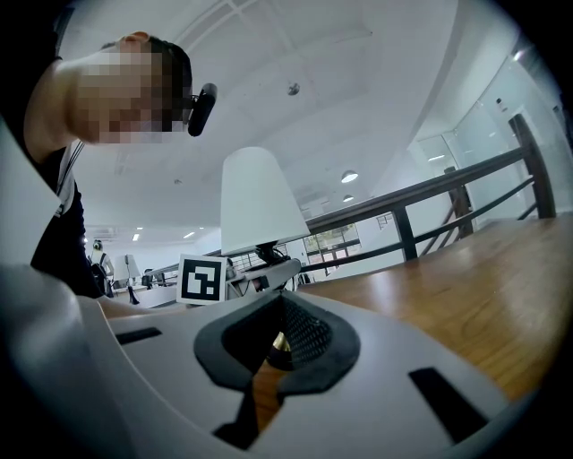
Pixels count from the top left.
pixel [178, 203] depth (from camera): 3.79 metres
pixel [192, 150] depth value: 2.68 metres
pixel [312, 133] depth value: 3.32 metres
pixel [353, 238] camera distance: 7.30 metres
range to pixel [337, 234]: 7.54 metres
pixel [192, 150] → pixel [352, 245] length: 8.14 metres
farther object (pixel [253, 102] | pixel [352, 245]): pixel [352, 245]
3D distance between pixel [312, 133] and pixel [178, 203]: 4.72 metres
